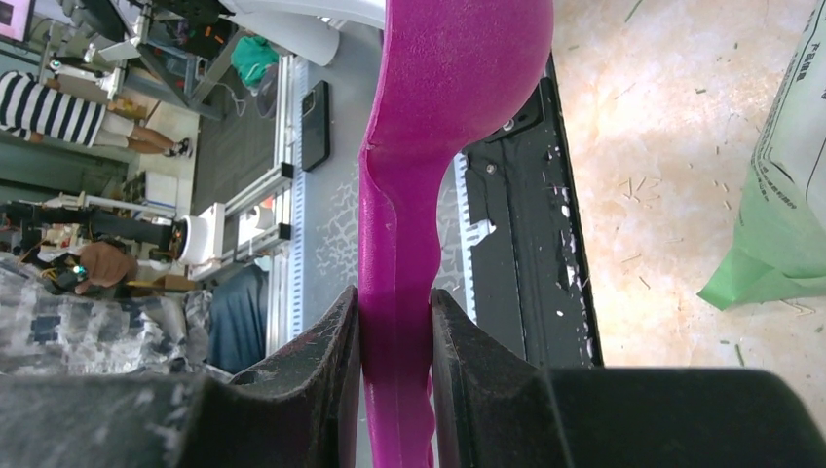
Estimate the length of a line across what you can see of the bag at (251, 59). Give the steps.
Real size: about 21.4 cm
Endpoints: (235, 47), (266, 71)
Size in the image = sqrt((266 - 235)^2 + (71 - 47)^2) = 39 px
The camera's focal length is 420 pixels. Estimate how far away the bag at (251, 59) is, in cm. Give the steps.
Distance from the camera = focal length * real size / size in the image = 420 * 21.4 / 39 = 230.5 cm
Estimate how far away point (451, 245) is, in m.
0.483
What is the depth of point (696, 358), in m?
0.303
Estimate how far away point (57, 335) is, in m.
0.768
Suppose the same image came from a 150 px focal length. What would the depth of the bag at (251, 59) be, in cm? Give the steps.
Distance from the camera = focal length * real size / size in the image = 150 * 21.4 / 39 = 82.3 cm
